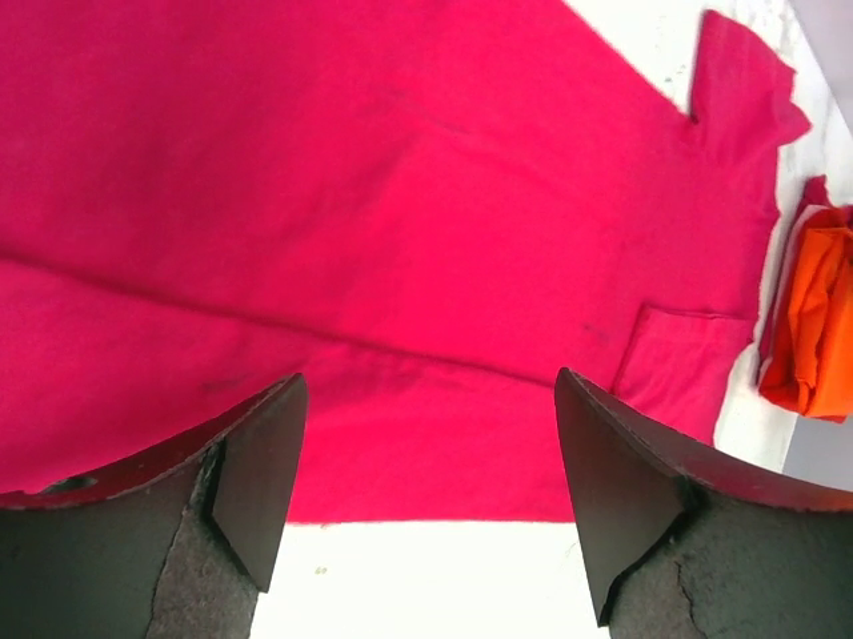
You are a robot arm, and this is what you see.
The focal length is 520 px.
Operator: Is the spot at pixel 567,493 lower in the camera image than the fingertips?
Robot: Yes.
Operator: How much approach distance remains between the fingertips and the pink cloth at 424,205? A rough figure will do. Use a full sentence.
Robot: Measured along the approach axis, the fingertips are short of the pink cloth at 424,205 by 0.15 meters.
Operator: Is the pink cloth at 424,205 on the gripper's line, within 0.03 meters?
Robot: No
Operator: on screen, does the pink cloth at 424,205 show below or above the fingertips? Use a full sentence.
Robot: In the image, the pink cloth at 424,205 is above the fingertips.
